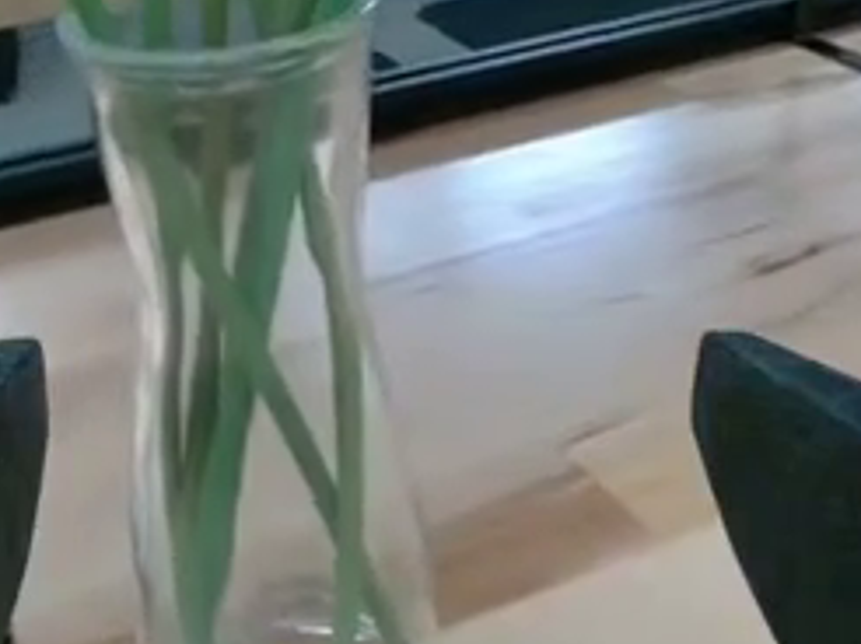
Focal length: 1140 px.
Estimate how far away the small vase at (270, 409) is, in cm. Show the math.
Real size ≈ 4.1 cm
Edges: (137, 424), (384, 398)
Apparent size = √((384 − 137)² + (424 − 398)²) = 248 px
Depth = focal length × real size ÷ apparent size = 1140 × 4.1 ÷ 248 = 18.8 cm
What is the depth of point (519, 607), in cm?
24.3
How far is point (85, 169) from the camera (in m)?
0.428
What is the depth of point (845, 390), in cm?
8.9
